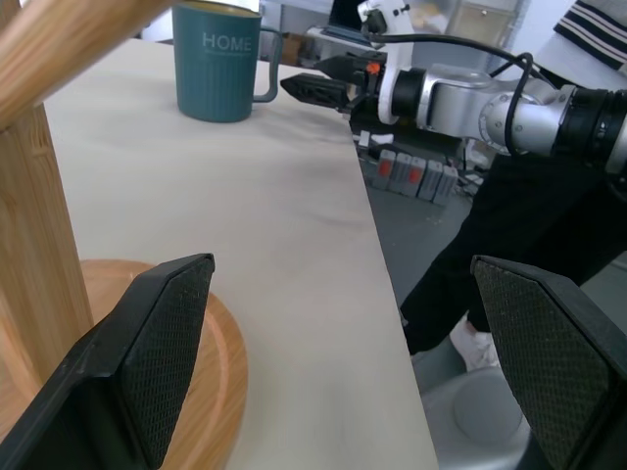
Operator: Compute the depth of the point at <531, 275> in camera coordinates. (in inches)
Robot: 3.1 inches.
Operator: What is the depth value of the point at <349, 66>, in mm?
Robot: 394 millimetres.
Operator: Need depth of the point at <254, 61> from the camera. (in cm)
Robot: 39.8 centimetres.
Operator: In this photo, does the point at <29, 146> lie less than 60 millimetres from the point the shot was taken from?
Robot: Nope.
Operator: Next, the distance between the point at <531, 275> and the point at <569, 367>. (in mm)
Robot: 20 millimetres.
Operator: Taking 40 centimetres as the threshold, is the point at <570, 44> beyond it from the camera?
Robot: Yep.
